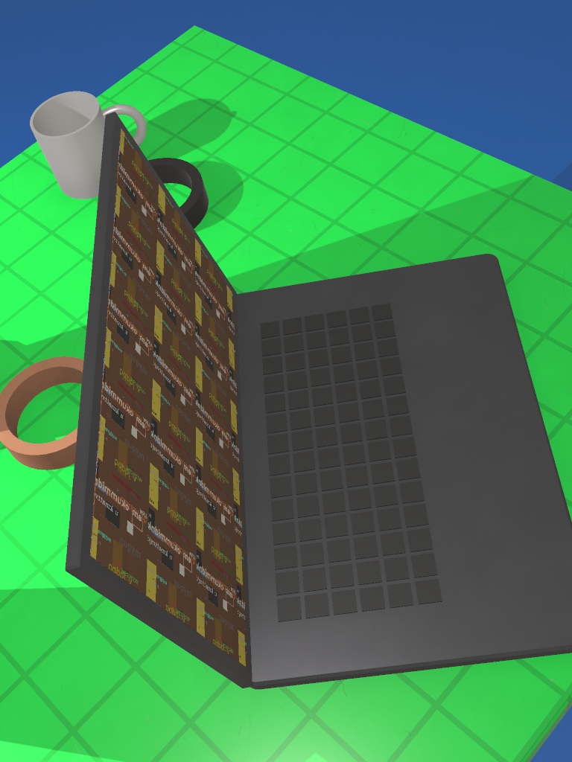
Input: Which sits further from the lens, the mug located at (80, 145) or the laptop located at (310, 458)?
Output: The mug.
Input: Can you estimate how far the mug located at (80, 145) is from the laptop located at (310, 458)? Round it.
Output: 40 centimetres.
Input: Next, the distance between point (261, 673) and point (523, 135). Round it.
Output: 151 centimetres.
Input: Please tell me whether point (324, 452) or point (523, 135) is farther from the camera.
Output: Point (523, 135).
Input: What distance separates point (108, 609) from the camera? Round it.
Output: 64 centimetres.
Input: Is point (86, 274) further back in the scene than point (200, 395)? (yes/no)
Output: Yes.
